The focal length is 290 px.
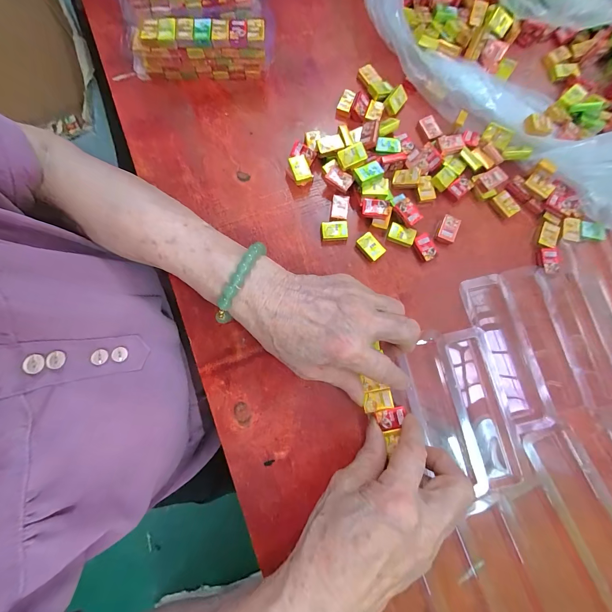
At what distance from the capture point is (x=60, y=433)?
19.8 cm

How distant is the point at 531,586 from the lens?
229mm

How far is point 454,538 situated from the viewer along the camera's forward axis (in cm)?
23.5

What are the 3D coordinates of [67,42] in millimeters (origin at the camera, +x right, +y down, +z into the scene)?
(-420, -464, 511)

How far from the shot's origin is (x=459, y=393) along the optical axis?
251mm

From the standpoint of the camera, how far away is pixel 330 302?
0.206 meters

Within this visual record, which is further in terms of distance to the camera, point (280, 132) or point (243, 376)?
point (280, 132)

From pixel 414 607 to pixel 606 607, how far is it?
0.150 metres

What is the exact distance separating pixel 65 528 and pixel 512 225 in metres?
0.433

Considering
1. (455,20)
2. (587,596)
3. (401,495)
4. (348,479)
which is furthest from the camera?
(455,20)

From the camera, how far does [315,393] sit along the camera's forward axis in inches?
10.17

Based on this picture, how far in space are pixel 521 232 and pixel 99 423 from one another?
41.1 cm

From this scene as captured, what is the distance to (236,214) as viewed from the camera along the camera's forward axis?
0.290 metres

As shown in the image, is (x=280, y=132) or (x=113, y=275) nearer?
(x=113, y=275)

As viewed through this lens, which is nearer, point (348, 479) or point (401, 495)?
point (401, 495)

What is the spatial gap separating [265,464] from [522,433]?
0.725 ft

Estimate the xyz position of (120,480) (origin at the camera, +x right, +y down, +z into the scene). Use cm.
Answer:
(-13.8, 13.0, 21.6)

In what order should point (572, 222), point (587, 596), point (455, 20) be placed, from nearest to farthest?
point (587, 596) < point (572, 222) < point (455, 20)

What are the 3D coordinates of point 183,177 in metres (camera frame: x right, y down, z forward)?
(-0.125, -0.130, 0.295)

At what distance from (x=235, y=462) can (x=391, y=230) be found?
10.01 inches

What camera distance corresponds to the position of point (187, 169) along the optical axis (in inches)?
11.68

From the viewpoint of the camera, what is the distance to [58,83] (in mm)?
554

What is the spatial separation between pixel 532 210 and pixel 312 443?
12.37 inches
